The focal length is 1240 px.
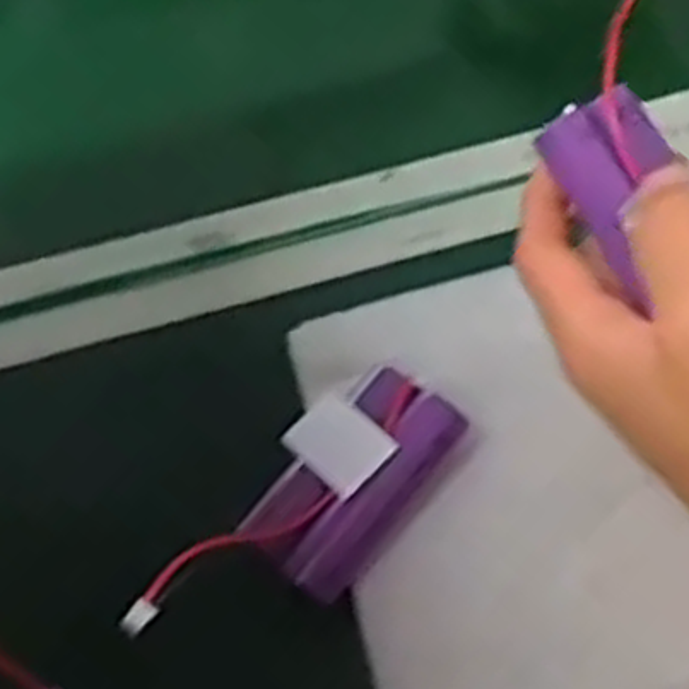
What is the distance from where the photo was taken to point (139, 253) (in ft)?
1.444

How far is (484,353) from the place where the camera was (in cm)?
39.0

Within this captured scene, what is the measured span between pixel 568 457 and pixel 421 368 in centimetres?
5.4

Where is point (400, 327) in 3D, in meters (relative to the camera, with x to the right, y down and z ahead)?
(0.018, -0.006, 0.396)

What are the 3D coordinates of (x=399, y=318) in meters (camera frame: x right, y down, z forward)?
(0.018, -0.008, 0.397)

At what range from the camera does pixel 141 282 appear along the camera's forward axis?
434mm

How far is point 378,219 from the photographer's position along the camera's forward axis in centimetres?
44.0

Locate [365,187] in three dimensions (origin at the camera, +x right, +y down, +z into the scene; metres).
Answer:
(0.008, -0.057, 0.447)

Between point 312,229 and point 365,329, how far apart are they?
60 millimetres

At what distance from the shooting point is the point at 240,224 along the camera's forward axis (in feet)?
1.460

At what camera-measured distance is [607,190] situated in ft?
1.096

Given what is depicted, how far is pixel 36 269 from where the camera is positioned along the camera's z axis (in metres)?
0.441

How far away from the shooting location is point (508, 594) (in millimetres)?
345

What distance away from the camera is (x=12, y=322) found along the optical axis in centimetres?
42.8
